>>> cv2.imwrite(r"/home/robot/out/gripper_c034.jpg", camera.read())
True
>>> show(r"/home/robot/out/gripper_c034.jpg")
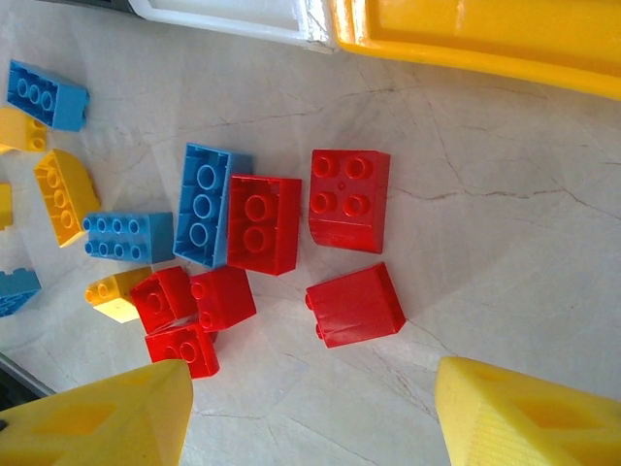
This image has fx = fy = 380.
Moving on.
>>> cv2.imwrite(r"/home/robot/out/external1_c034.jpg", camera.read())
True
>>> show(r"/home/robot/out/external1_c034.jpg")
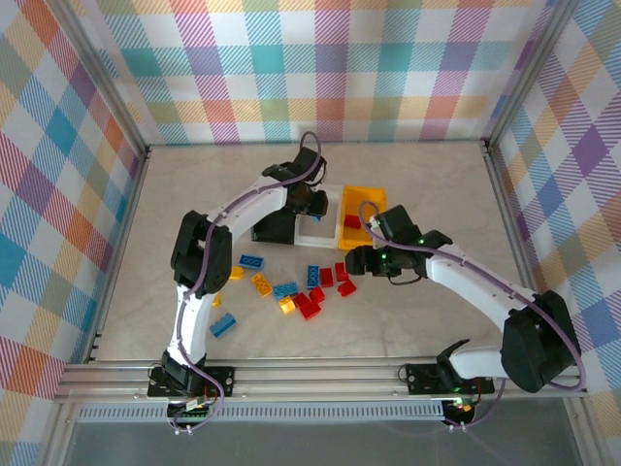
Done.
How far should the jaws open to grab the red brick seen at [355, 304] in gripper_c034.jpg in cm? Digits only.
4.1
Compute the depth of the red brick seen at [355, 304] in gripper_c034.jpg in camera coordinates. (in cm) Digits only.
17.7
